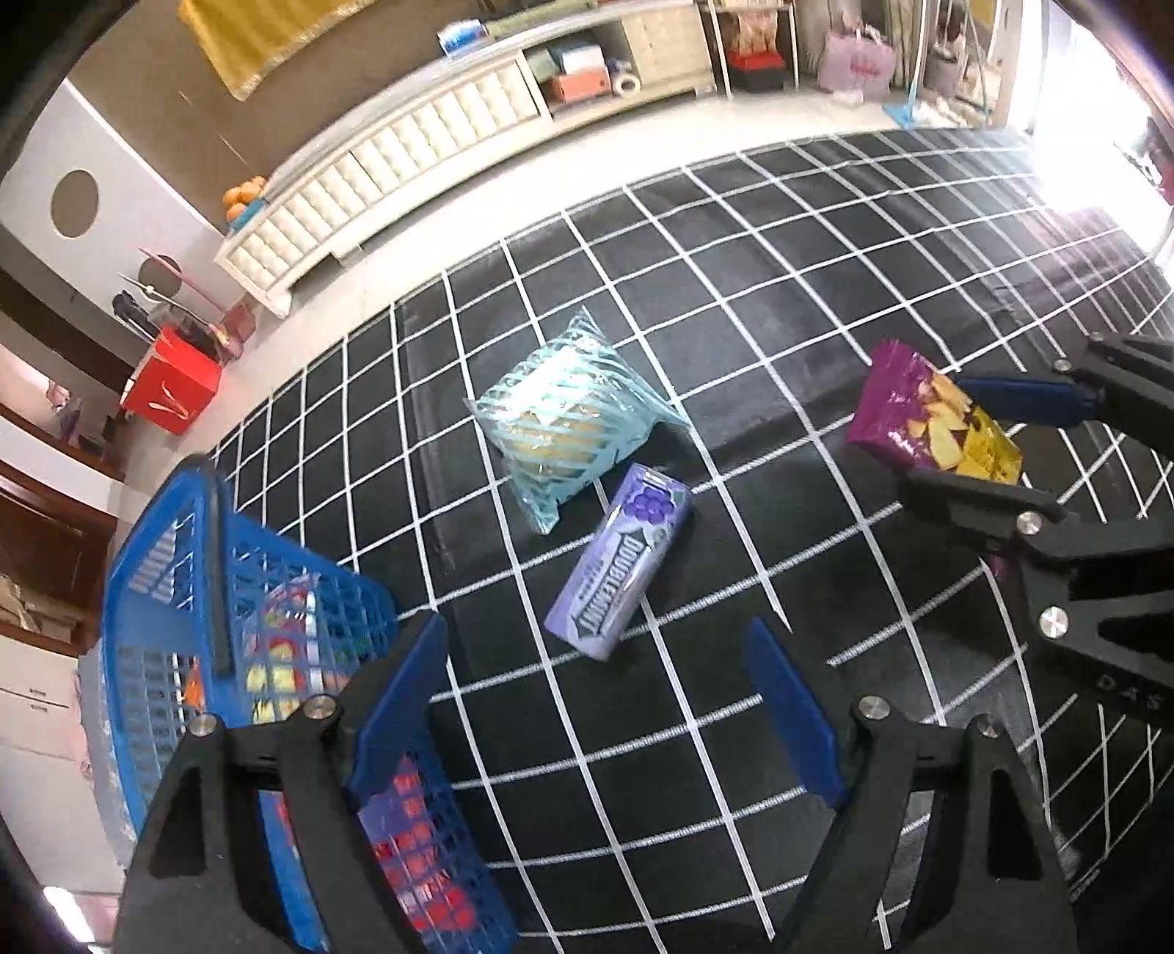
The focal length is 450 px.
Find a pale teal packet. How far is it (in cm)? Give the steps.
Pixel: (572, 409)
Edge pixels: (508, 471), (633, 369)
Span in the image = sqrt((633 - 508)**2 + (471 - 369)**2) = 161 px
Real span ~ 7.2 cm
Depth = focal length * real span / span in the image = 450 * 7.2 / 161 = 20.1 cm
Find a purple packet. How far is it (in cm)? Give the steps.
Pixel: (605, 588)
Edge pixels: (572, 645), (667, 477)
Span in the image = sqrt((667 - 572)**2 + (645 - 477)**2) = 193 px
Real span ~ 7.8 cm
Depth = focal length * real span / span in the image = 450 * 7.8 / 193 = 18.2 cm
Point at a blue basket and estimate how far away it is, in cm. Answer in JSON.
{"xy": [221, 561], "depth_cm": 10.4}
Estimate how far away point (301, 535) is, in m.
0.26
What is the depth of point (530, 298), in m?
0.27
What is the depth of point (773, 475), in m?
0.19
